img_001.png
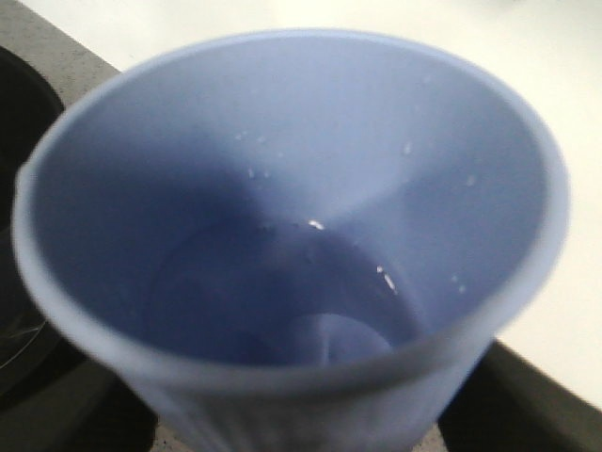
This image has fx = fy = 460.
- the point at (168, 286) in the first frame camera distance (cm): 11.1
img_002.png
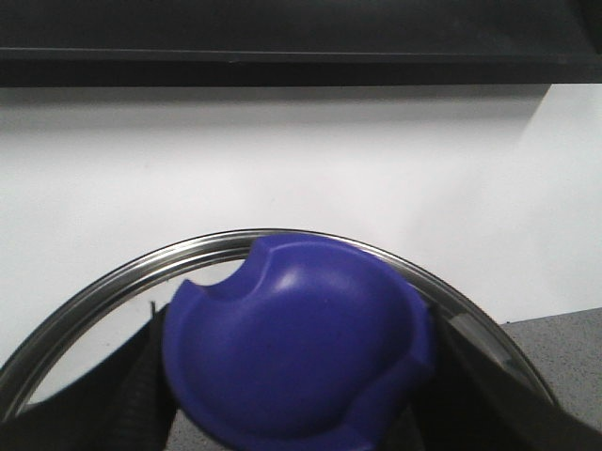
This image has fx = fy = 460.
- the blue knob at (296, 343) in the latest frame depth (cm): 10.8
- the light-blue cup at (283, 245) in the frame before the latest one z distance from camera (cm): 13.0
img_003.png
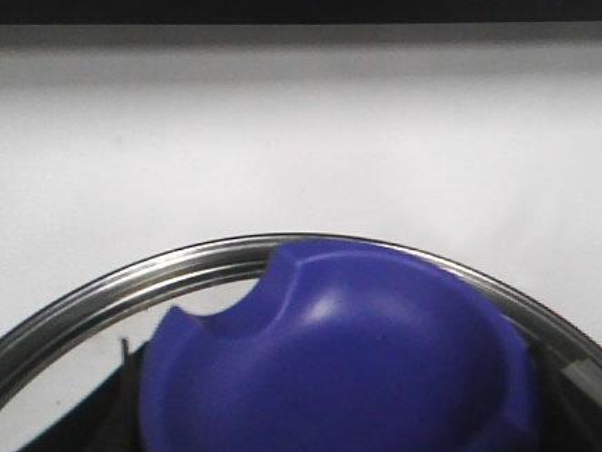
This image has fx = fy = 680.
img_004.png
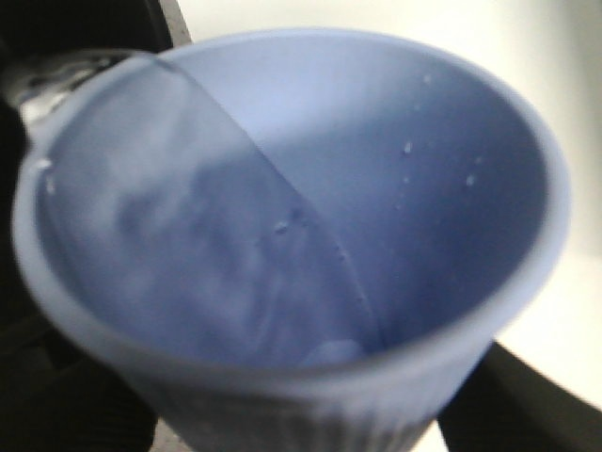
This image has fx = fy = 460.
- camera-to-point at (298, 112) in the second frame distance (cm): 38.2
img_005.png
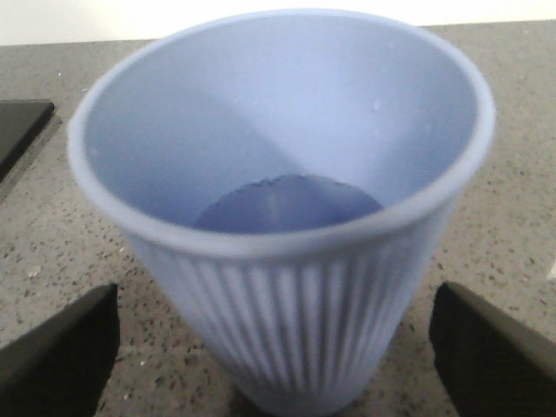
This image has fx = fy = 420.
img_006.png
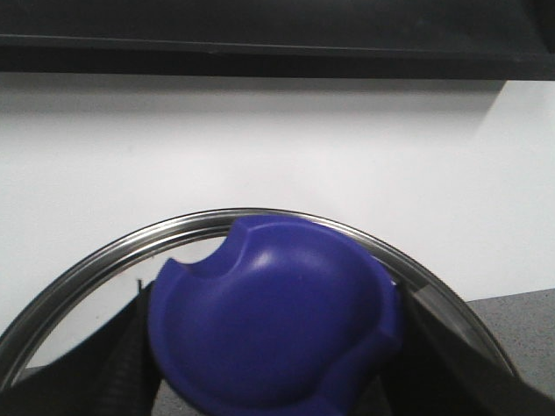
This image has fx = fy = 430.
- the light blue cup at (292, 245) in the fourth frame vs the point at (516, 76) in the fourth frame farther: point at (516, 76) in the fourth frame
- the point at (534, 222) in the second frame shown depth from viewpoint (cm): 50.1
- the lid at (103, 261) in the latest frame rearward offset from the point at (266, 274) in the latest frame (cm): 5.0
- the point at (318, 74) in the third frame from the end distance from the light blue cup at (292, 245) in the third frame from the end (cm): 4.8
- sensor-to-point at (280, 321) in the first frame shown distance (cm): 14.0
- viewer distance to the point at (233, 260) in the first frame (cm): 12.7
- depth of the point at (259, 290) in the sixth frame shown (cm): 11.3
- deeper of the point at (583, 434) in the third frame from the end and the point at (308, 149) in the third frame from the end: point at (308, 149) in the third frame from the end
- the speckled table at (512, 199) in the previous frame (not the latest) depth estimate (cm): 20.6
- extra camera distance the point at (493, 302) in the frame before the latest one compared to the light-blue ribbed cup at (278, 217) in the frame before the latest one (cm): 3.3
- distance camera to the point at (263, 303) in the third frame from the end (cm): 14.1
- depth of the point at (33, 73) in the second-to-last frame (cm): 34.1
